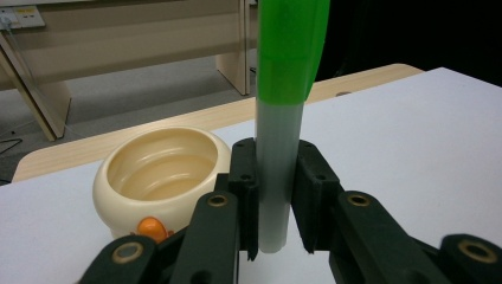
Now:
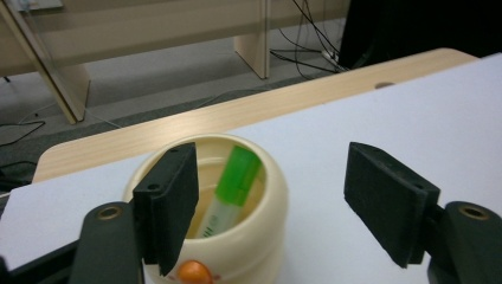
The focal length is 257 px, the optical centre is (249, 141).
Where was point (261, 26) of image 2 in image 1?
[240, 46]
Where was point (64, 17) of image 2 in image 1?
[46, 35]
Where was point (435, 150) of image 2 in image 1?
[380, 146]
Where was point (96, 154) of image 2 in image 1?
[75, 157]
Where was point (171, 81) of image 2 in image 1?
[153, 98]
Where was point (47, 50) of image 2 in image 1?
[28, 67]
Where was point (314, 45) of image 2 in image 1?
hidden
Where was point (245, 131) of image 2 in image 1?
[215, 134]
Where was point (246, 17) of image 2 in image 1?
[227, 37]
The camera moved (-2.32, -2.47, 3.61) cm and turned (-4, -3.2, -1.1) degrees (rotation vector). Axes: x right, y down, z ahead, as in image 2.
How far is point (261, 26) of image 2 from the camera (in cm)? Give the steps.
Same point in image 1: (240, 46)
Lens distortion: small
Without the rotation = (240, 46) rotated by (4, 3.2, 1.1) degrees = (256, 25)
Disparity in x = 256 − 261 = -5 px, too small to triangulate
Depth by eye ≈ 164.0 cm
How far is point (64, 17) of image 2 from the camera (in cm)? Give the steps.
Same point in image 1: (46, 35)
Lens distortion: small
Without the rotation = (46, 35) rotated by (4, 3.2, 1.1) degrees = (65, 15)
Disparity in y = 15 − 17 = -2 px, too small to triangulate
Depth by eye ≈ 130.8 cm
